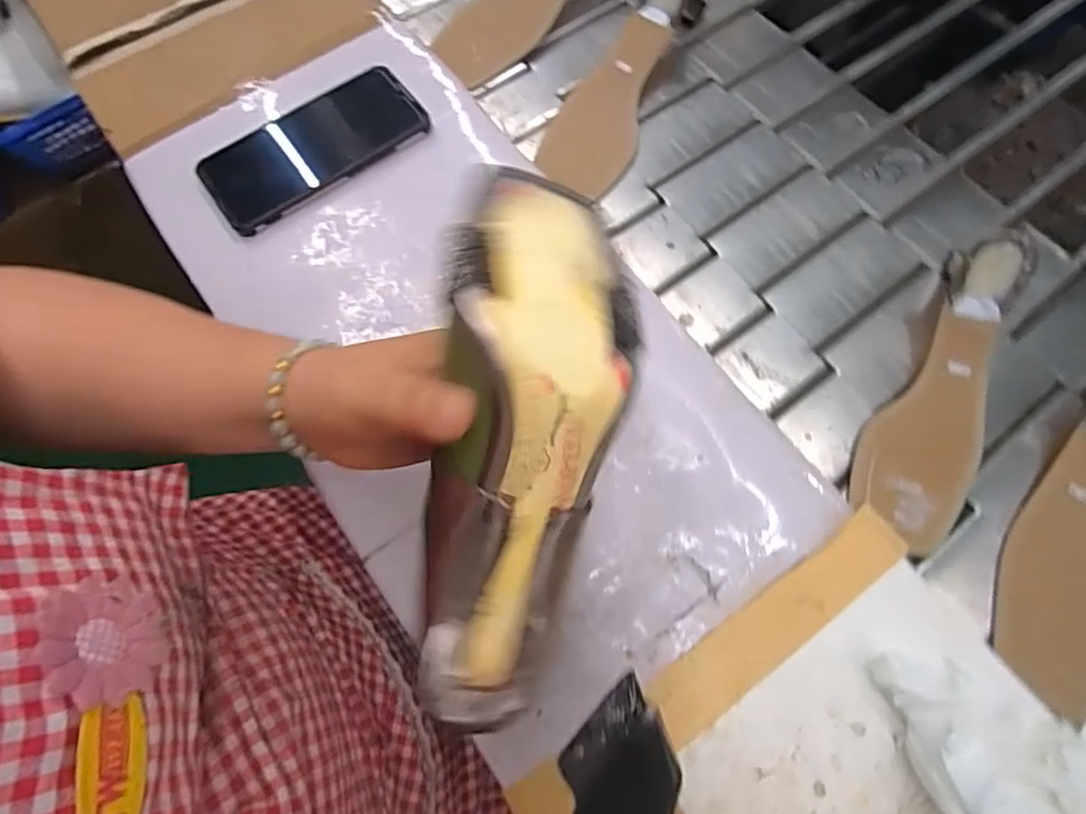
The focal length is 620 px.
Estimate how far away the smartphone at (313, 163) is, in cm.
46.7
